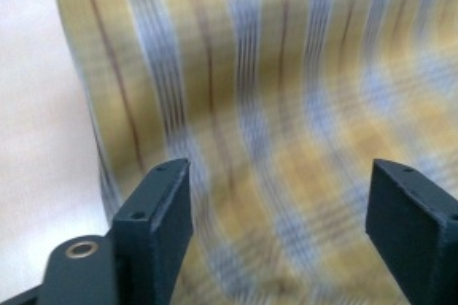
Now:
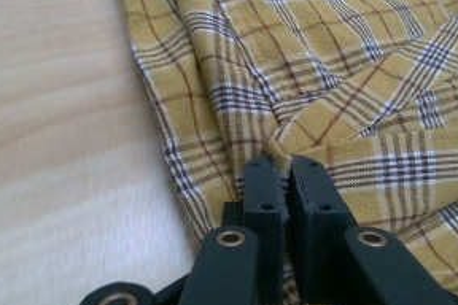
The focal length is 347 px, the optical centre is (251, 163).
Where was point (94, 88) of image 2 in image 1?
out of view
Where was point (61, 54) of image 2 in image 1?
out of view
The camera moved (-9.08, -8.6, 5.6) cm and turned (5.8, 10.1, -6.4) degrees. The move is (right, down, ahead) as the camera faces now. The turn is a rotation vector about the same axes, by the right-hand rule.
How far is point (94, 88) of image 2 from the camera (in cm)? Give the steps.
Same point in image 1: out of view, so can't triangulate
Depth by eye ≈ 12.5 cm
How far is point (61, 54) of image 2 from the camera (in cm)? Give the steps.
Same point in image 1: out of view, so can't triangulate
Depth by eye ≈ 12.8 cm
